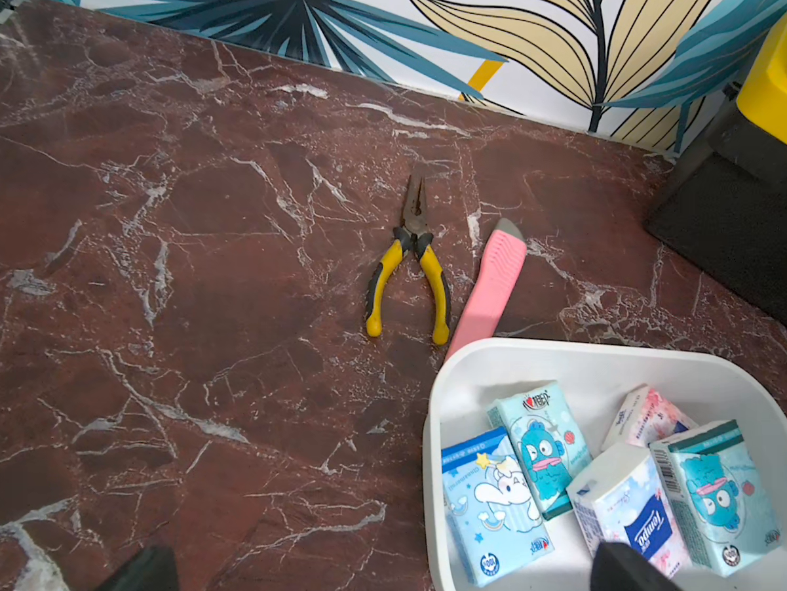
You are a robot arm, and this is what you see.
Ignoring sideways offset, the blue label near (648, 531) is ahead of the fingertips along the gripper's axis by 116 mm.
To grasp the blue label near (648, 531), the jaws have to slide right.
